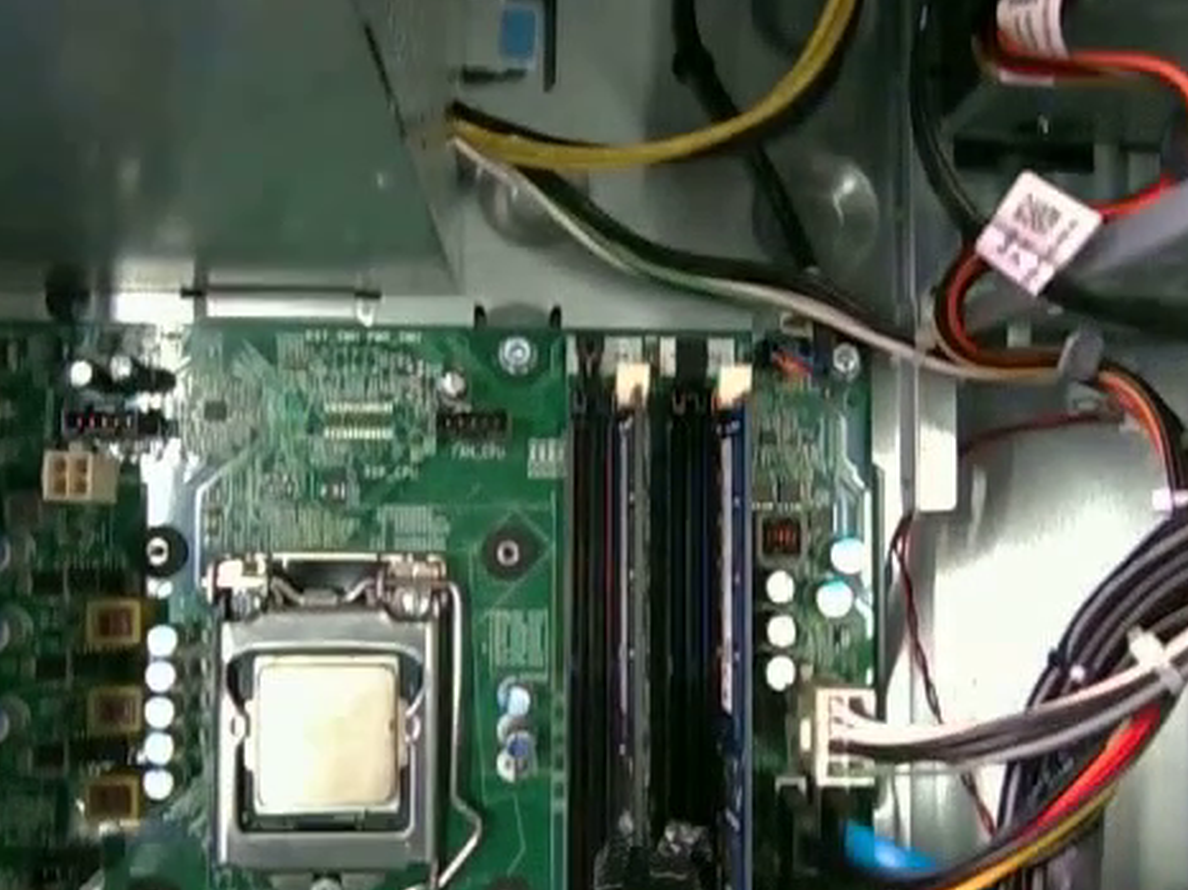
Which side of the white connector located at (75, 478) is the CPU socket located at (330, 689) not on, right or left?
1. left 2. right
1
To push the CPU socket located at (330, 689) away from the white connector located at (75, 478), which side of the CPU socket located at (330, 689) does my hand go on, left or right, from the camera's view?
1. left 2. right
1
